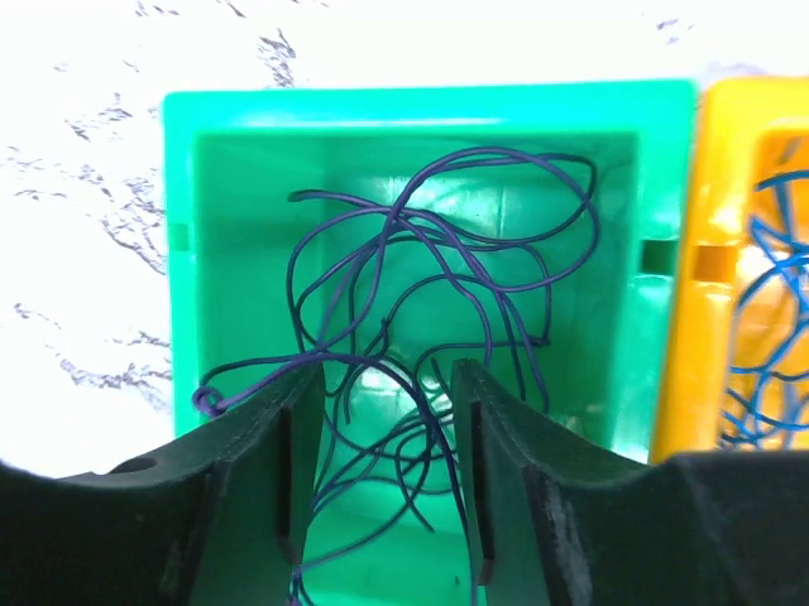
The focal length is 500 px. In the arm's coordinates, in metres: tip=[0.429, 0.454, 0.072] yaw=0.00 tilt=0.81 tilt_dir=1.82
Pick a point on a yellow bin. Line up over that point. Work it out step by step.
Yellow bin: at (754, 125)
Going straight down, the gripper lands at: (422, 344)
Gap right in the image: about 0.083 m
Gap up in the image: about 0.058 m
Image right, in the arm's axes = (cos(yaw), sin(yaw)) = (cos(0.00), sin(0.00)) = (1.000, 0.000)
Image up, in the arm's axes = (-sin(yaw), cos(yaw)) = (0.000, 1.000)
Move = gap right * image right + gap up * image up = 0.083 * (1.000, 0.000) + 0.058 * (0.000, 1.000) = (0.083, 0.058) m
New position = tip + move = (0.429, 0.454) + (0.083, 0.058) = (0.512, 0.512) m
Distance to move = sqrt(0.083^2 + 0.058^2) = 0.101 m
Lined up already (within 0.02 m)? 0.101 >= 0.02, so no
